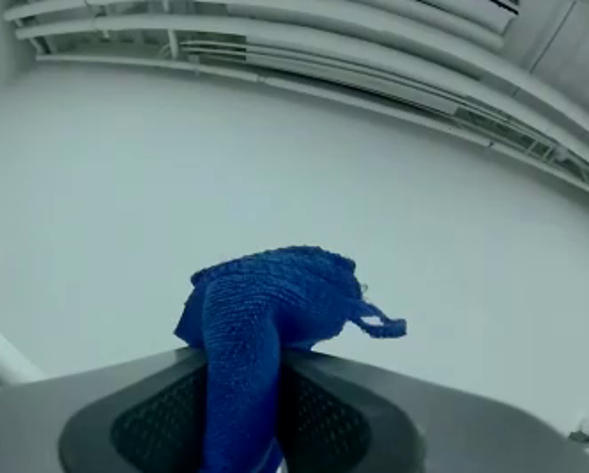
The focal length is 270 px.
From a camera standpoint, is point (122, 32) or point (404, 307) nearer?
point (404, 307)

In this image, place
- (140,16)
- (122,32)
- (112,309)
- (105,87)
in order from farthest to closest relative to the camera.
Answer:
(122,32) → (105,87) → (140,16) → (112,309)

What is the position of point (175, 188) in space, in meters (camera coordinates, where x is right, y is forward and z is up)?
(-0.502, 1.051, 0.202)

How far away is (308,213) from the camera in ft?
3.617

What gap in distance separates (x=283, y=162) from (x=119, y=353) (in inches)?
39.99

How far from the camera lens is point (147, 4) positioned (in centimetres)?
113.6

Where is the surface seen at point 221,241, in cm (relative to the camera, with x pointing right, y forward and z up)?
(-27.3, 98.2, -2.2)

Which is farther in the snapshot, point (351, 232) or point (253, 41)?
point (253, 41)

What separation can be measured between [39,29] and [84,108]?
89.0cm

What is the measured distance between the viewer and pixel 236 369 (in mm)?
75

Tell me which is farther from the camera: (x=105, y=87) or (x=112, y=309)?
(x=105, y=87)

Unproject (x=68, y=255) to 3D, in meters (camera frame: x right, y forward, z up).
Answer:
(-0.889, 0.836, -0.092)

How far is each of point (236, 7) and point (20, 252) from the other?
1563 millimetres

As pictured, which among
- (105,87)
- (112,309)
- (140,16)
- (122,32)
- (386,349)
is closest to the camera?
(112,309)

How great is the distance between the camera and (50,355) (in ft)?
2.193

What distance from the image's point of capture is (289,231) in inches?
41.40

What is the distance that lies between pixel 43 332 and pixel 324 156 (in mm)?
1395

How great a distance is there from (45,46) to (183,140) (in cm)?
175.9

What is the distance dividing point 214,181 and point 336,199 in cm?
53.4

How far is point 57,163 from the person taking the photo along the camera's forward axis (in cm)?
100.4

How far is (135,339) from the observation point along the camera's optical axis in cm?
76.9

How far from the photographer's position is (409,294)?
101.6 centimetres

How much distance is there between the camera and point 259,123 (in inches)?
50.69
